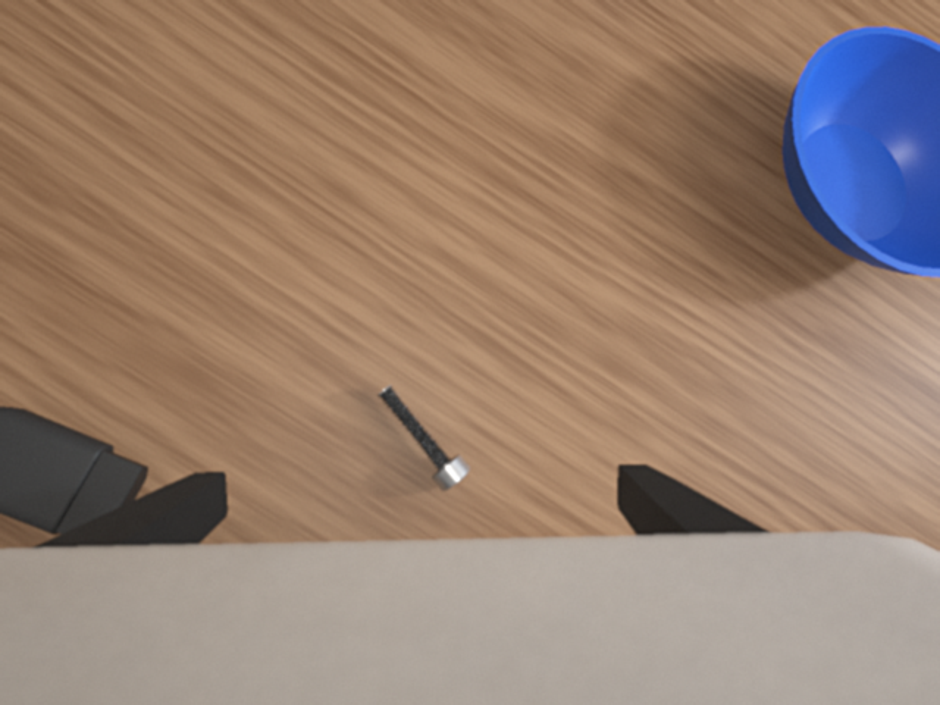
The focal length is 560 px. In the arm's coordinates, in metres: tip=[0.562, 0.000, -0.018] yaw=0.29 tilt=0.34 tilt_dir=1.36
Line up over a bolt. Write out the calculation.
Bolt: pixel (429, 445)
Where the gripper would land: (412, 483)
Gap right in the picture ≈ 0.004 m
Gap up in the picture ≈ 0.011 m
Picture right, in the arm's axes = (cos(yaw), sin(yaw)) = (cos(0.29), sin(0.29)) = (0.958, 0.286)
Picture up, in the arm's axes = (-sin(yaw), cos(yaw)) = (-0.286, 0.958)
Move = gap right · picture right + gap up · picture up = 0.004 · (0.958, 0.286) + 0.011 · (-0.286, 0.958) = (0.001, 0.012) m
Target = tip + move = (0.562, 0.000) + (0.001, 0.012) = (0.563, 0.012) m
Length of the move = √(0.001² + 0.012²) = 0.012 m
Lined up already (within 0.02 m)? 0.012 < 0.02, so yes
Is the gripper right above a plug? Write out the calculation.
Plug: pixel (60, 473)
Where the gripper would land: (412, 483)
Gap right in the picture ≈ -0.097 m
Gap up in the picture ≈ 0.005 m
Picture right, in the arm's axes = (cos(yaw), sin(yaw)) = (cos(0.29), sin(0.29)) = (0.958, 0.286)
Picture up, in the arm's axes = (-sin(yaw), cos(yaw)) = (-0.286, 0.958)
Move = gap right · picture right + gap up · picture up = -0.097 · (0.958, 0.286) + 0.005 · (-0.286, 0.958) = (-0.094, -0.023) m
Target = tip + move = (0.562, 0.000) + (-0.094, -0.023) = (0.468, -0.023) m
Length of the move = √((-0.094)² + (-0.023)²) = 0.097 m
Lined up (within 0.02 m)? 0.097 ≥ 0.02, so no
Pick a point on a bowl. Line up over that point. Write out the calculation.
Bowl: pixel (870, 147)
Where the gripper would land: (412, 483)
Gap right in the picture ≈ 0.190 m
Gap up in the picture ≈ 0.132 m
Picture right, in the arm's axes = (cos(yaw), sin(yaw)) = (cos(0.29), sin(0.29)) = (0.958, 0.286)
Picture up, in the arm's axes = (-sin(yaw), cos(yaw)) = (-0.286, 0.958)
Move = gap right · picture right + gap up · picture up = 0.190 · (0.958, 0.286) + 0.132 · (-0.286, 0.958) = (0.144, 0.181) m
Target = tip + move = (0.562, 0.000) + (0.144, 0.181) = (0.706, 0.181) m
Length of the move = √(0.144² + 0.181²) = 0.231 m
Lined up already (within 0.02 m)? 0.231 ≥ 0.02, so no
